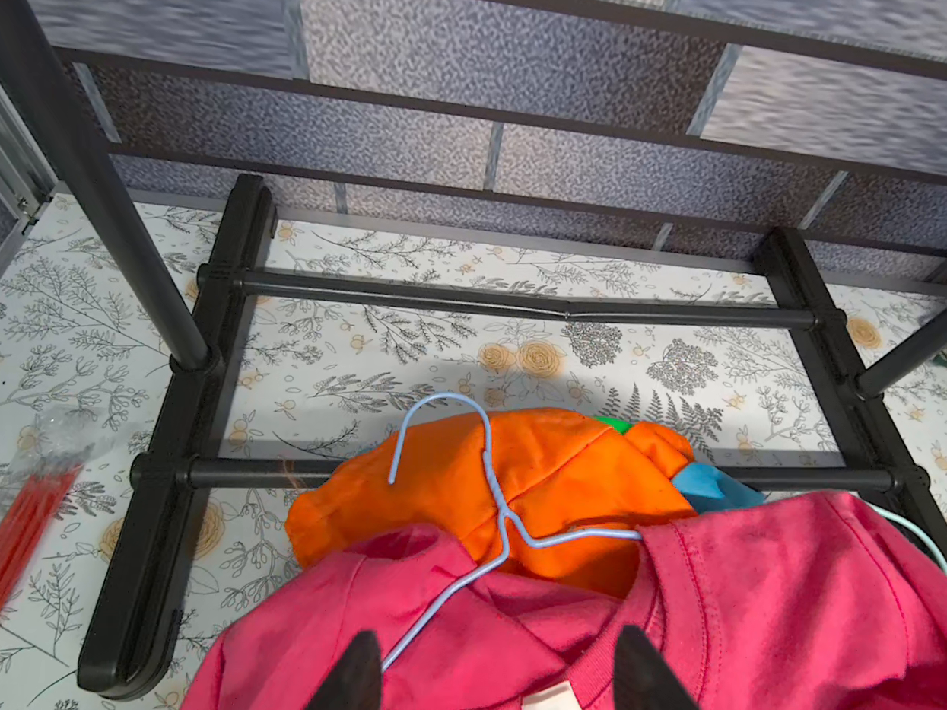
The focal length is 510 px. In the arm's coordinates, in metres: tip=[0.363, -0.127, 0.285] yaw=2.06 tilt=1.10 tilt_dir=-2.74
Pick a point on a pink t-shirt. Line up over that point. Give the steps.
Pink t-shirt: pixel (780, 657)
Where the gripper would land: (431, 708)
Gap right in the picture ≈ 0.159 m
Gap up in the picture ≈ 0.017 m
Picture right, in the arm's axes = (cos(yaw), sin(yaw)) = (cos(2.06), sin(2.06)) = (-0.470, 0.883)
Picture up, in the arm's axes = (-sin(yaw), cos(yaw)) = (-0.883, -0.470)
Move = gap right · picture right + gap up · picture up = 0.159 · (-0.470, 0.883) + 0.017 · (-0.883, -0.470) = (-0.090, 0.132) m
New position = tip + move = (0.363, -0.127) + (-0.090, 0.132) = (0.273, 0.005) m
Length of the move = √((-0.090)² + 0.132²) = 0.160 m
Lined up to begin with (within 0.02 m)? 0.160 ≥ 0.02, so no
